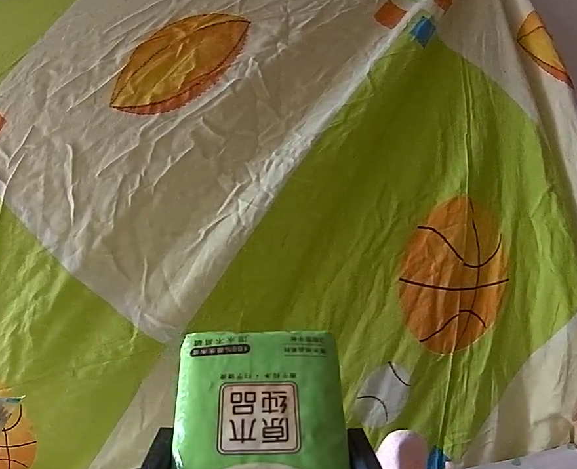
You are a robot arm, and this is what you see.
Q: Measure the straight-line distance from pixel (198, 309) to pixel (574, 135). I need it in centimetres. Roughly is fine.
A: Approximately 50cm.
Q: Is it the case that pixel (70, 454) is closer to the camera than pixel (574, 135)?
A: Yes.
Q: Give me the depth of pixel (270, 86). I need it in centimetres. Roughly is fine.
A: Approximately 40cm.
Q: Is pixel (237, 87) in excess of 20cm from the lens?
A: Yes.
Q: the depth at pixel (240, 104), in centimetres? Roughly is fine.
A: Approximately 40cm.
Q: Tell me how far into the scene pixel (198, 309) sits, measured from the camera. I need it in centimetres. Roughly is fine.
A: Approximately 37cm.
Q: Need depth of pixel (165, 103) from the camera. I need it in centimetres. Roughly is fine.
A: Approximately 39cm.
